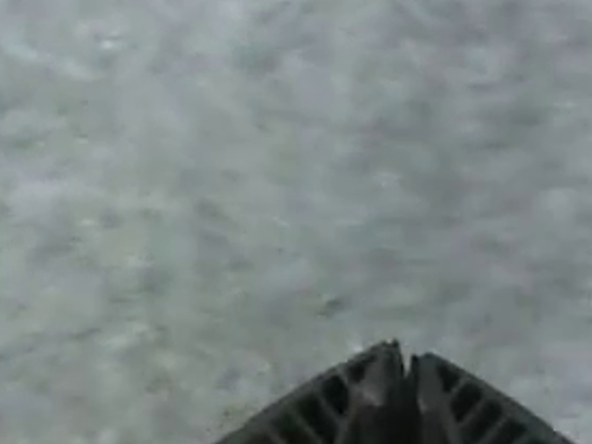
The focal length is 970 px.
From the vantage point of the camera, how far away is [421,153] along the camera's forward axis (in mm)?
202

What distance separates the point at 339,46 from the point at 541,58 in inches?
1.73

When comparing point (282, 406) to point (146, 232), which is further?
point (146, 232)

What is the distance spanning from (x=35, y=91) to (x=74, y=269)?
0.036 meters

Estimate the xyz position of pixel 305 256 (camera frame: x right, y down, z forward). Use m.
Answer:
(0.002, 0.007, 0.199)

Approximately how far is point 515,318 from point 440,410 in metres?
0.084

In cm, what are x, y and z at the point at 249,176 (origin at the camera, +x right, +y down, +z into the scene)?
(-0.9, -0.9, 20.1)

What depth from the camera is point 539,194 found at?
20.2cm

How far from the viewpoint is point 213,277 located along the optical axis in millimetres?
198

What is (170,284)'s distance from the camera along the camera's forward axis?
7.77 inches

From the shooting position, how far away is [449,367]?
128 millimetres

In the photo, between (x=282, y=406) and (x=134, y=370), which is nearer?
(x=282, y=406)

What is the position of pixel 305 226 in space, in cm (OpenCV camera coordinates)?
(0.2, 0.1, 20.0)

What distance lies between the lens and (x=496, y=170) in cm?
20.2

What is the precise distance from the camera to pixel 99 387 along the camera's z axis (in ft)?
0.637

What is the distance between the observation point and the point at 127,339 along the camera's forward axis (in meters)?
0.196

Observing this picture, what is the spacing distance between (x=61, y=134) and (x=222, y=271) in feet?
0.136

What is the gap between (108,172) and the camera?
200mm

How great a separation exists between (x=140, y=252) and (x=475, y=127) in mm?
73

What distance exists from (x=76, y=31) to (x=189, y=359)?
7.0cm

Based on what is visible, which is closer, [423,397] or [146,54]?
[423,397]
